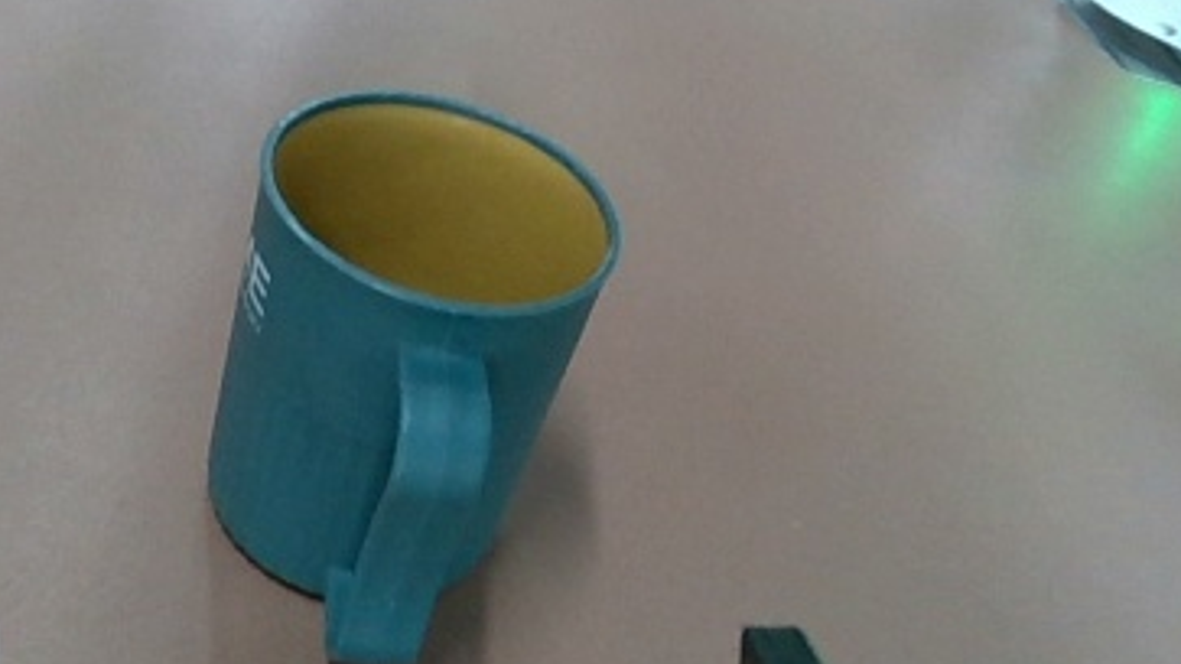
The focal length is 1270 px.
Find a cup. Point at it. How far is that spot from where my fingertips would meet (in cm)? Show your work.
Where the fingertips would meet: at (373, 650), depth ≈ 16.4 cm
Cup: at (382, 359), depth ≈ 25.3 cm
Forward = object depth - fingertip depth = 25.3 - 16.4 = 8.9 cm
Right of the fingertips ≈ -0.4 cm
Down from the fingertips ≈ -2.5 cm
Straight-line distance = sqrt(forward^2 + right^2 + down^2) = sqrt(8.9^2 + (-0.4)^2 + (-2.5)^2) = 9.3 cm
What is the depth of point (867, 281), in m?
0.482
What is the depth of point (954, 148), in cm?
61.1
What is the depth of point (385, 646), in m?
0.260
